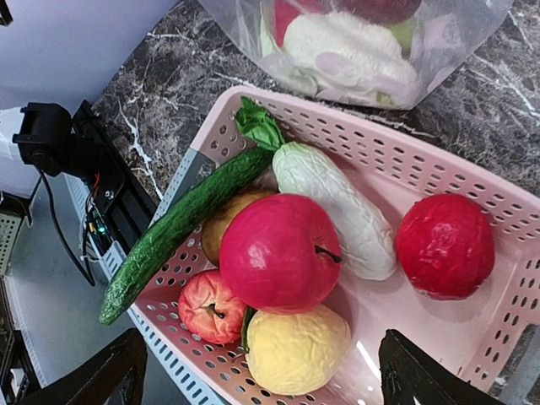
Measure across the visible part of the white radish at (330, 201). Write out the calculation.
Real size ≈ 12.8 cm
Endpoints: (284, 144), (391, 275)
Apparent size = √((391 - 284)² + (275 - 144)²) = 169 px
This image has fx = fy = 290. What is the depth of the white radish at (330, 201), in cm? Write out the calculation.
Depth = focal length · real size / apparent size = 290 · 12.8 / 169 = 22.0 cm
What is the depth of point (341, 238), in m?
0.196
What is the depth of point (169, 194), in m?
0.227
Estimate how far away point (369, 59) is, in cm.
17.5
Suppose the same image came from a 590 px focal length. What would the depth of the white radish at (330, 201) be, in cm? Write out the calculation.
Depth = focal length · real size / apparent size = 590 · 12.8 / 169 = 44.7 cm
